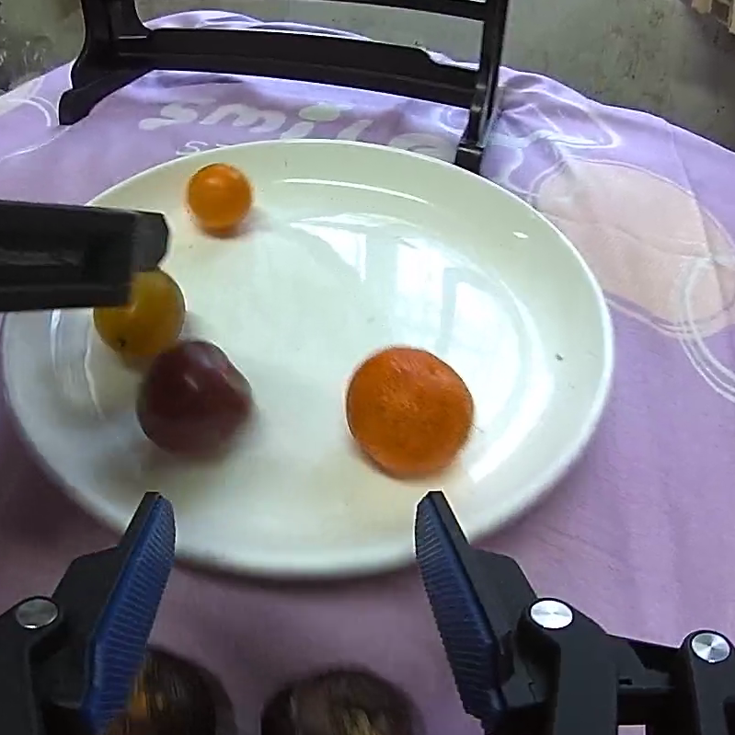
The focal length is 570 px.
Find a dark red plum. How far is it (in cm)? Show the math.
Location: (195, 396)
Endpoints: (157, 446), (227, 357)
Size in the image = sqrt((227 - 157)**2 + (446 - 357)**2) = 113 px
Actual size ~ 3.8 cm
Distance = focal length * actual size / size in the image = 570 * 3.8 / 113 = 19.2 cm
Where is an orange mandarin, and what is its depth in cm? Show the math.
Location: (410, 412)
Endpoints: (360, 364), (457, 461)
Size in the image = sqrt((457 - 360)**2 + (461 - 364)**2) = 137 px
Actual size ~ 4.5 cm
Distance = focal length * actual size / size in the image = 570 * 4.5 / 137 = 18.7 cm
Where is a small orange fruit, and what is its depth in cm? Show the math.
Location: (218, 196)
Endpoints: (185, 200), (253, 200)
Size in the image = 253 - 185 = 68 px
Actual size ~ 3.5 cm
Distance = focal length * actual size / size in the image = 570 * 3.5 / 68 = 29.3 cm
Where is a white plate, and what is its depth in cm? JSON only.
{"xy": [523, 249], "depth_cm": 25.8}
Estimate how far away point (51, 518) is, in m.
0.19
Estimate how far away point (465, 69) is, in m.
0.36
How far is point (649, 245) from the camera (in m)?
0.29
